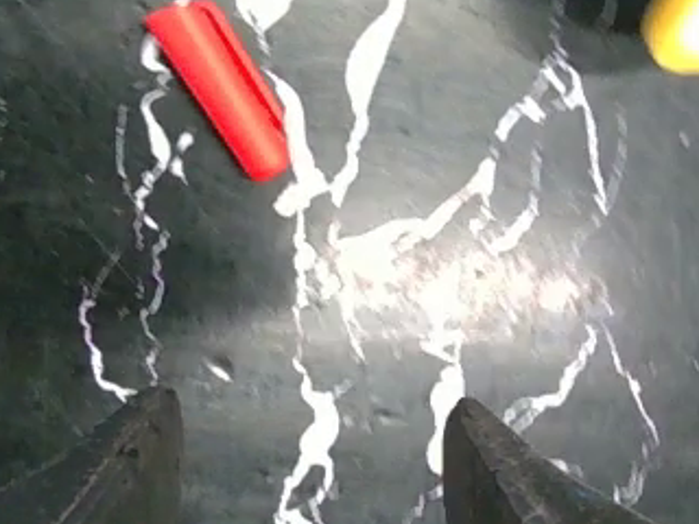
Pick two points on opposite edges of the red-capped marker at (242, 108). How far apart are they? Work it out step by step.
Real size: about 4.2 cm
Opposite edges: (174, 4), (283, 170)
Apparent size = sqrt((283 - 174)^2 + (170 - 4)^2) = 199 px
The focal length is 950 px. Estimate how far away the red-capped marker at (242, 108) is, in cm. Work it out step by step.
Depth = focal length * real size / apparent size = 950 * 4.2 / 199 = 20.1 cm
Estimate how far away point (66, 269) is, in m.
0.216
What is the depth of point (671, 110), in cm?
23.0
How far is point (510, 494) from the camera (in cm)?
10.1
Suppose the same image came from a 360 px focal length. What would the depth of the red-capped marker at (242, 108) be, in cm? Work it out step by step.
Depth = focal length * real size / apparent size = 360 * 4.2 / 199 = 7.6 cm
